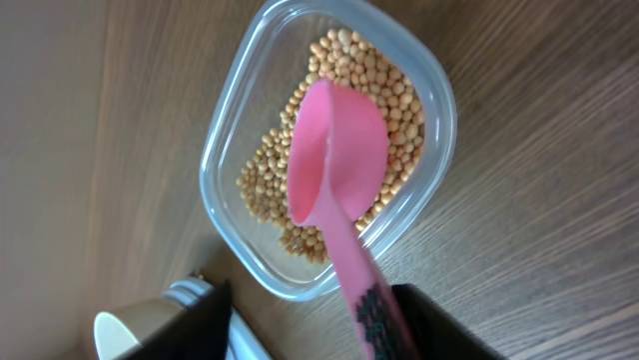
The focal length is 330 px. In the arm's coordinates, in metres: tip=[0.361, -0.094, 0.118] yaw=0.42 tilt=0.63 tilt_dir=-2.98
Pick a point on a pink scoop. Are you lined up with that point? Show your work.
Pink scoop: at (340, 138)
Where the gripper would land if lowered vertically: (397, 226)
Offset right in the picture ≈ -0.021 m
Offset up in the picture ≈ 0.039 m
Picture right, in the arm's axes = (cos(yaw), sin(yaw)) = (cos(0.42), sin(0.42)) = (0.913, 0.408)
Picture up, in the arm's axes = (-sin(yaw), cos(yaw)) = (-0.408, 0.913)
Move = offset right × picture right + offset up × picture up = -0.021 × (0.913, 0.408) + 0.039 × (-0.408, 0.913) = (-0.035, 0.027) m
Target = tip + move = (0.361, -0.094) + (-0.035, 0.027) = (0.326, -0.067) m
Length of the move = √((-0.035)² + 0.027²) = 0.044 m
Lined up (within 0.02 m)? 0.044 ≥ 0.02, so no
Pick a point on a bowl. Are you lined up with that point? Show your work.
Bowl: at (292, 21)
Where the gripper would land if lowered vertically: (397, 226)
Offset right in the picture ≈ -0.058 m
Offset up in the picture ≈ 0.089 m
Picture right, in the arm's axes = (cos(yaw), sin(yaw)) = (cos(0.42), sin(0.42)) = (0.913, 0.408)
Picture up, in the arm's axes = (-sin(yaw), cos(yaw)) = (-0.408, 0.913)
Move = offset right × picture right + offset up × picture up = -0.058 × (0.913, 0.408) + 0.089 × (-0.408, 0.913) = (-0.089, 0.058) m
Target = tip + move = (0.361, -0.094) + (-0.089, 0.058) = (0.272, -0.036) m
Length of the move = √((-0.089)² + 0.058²) = 0.106 m
Lined up (within 0.02 m)? 0.106 ≥ 0.02, so no
